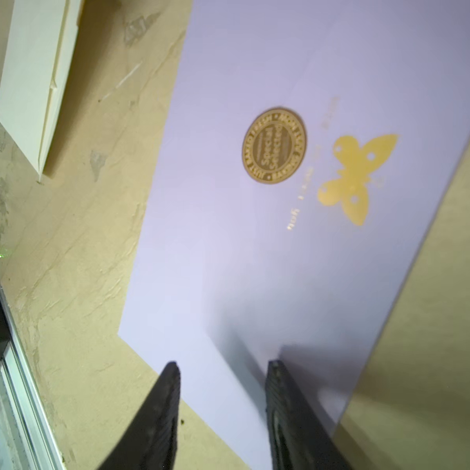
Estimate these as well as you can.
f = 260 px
1. The round gold sticker is how far from the camera? Tell me briefly.
The depth is 3.8 in.
2. What would you say the width of the round gold sticker is? Tell me briefly.
roughly 1.0 in
3. How far from the camera would you say the gold butterfly is? Tell me briefly.
That's 3.2 in.
